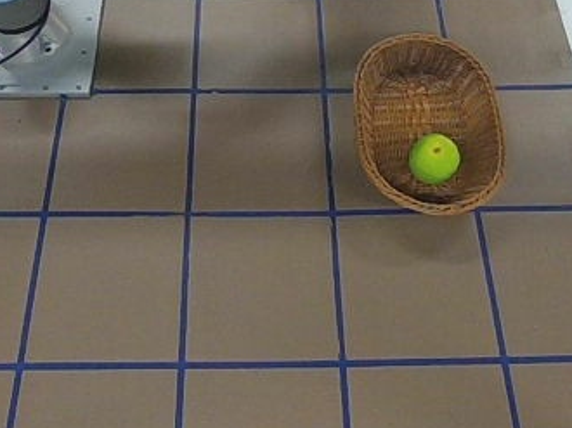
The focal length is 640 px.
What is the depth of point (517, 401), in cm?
91.6
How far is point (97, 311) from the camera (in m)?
0.987
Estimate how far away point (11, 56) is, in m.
1.164
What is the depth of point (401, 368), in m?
0.940
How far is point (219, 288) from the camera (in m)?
1.002
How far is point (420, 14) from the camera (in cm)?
126.5
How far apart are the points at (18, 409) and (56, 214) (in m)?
0.299
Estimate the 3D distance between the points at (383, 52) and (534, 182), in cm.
33.9
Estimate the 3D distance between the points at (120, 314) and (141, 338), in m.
0.050
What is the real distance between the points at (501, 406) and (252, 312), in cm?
38.1
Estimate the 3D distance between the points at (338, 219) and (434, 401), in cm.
30.2
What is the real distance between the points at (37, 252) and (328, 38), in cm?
65.1
